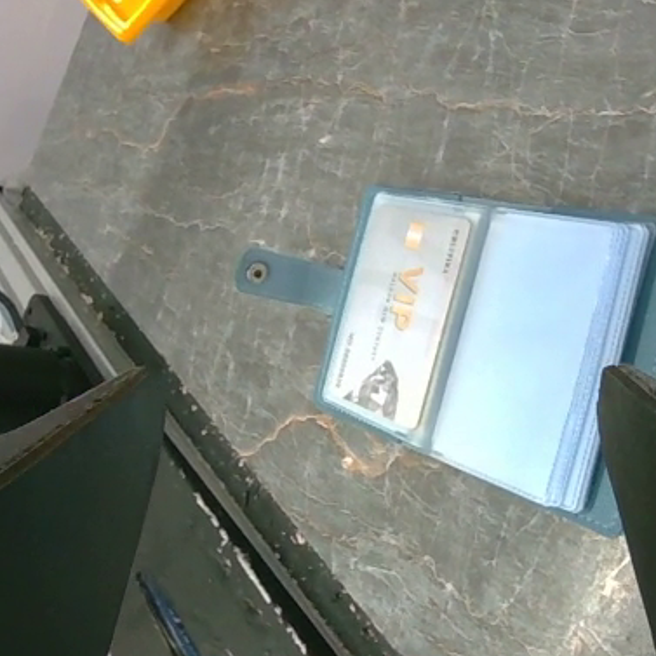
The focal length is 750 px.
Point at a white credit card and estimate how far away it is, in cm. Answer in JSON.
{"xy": [418, 232], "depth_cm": 31.2}
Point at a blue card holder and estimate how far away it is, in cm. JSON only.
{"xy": [284, 279], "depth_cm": 34.9}
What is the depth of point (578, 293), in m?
0.250
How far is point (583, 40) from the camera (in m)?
0.286
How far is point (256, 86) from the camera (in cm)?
43.4
